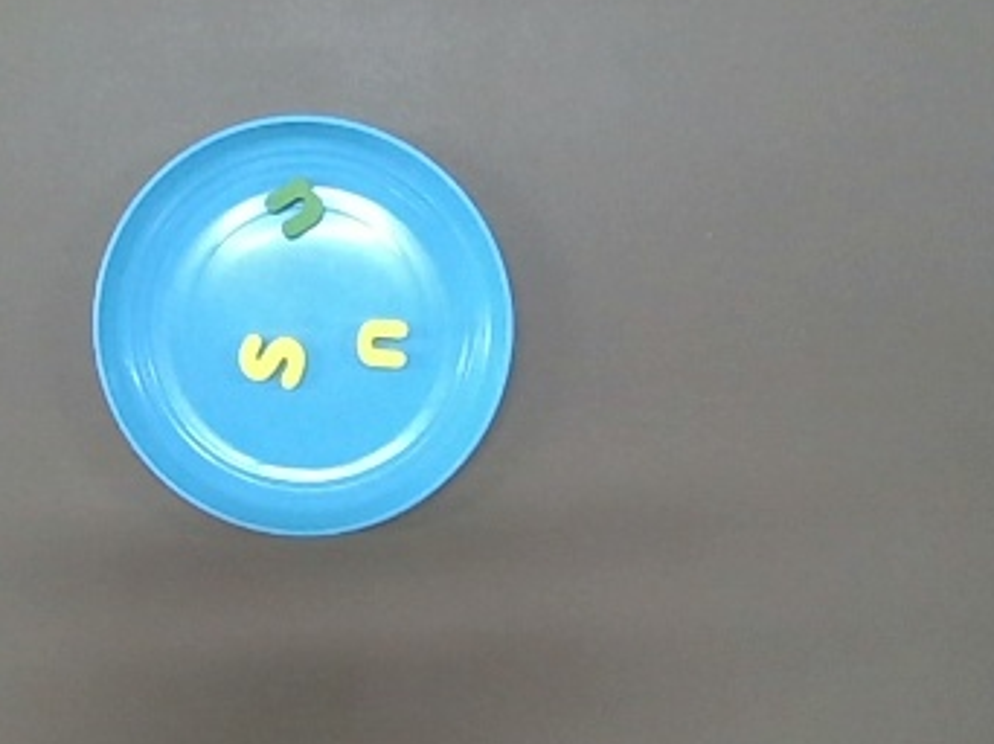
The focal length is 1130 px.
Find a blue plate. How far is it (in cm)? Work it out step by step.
Position in the image: (300, 309)
Endpoints: (94, 325), (512, 325)
Span in pixels = 512 - 94 = 418 px
Physical span ≈ 19.8 cm
Depth = focal length · physical span / span in pixels = 1130 · 19.8 / 418 = 53.5 cm
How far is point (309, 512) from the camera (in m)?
0.549
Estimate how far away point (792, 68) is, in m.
0.539
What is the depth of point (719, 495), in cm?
56.7
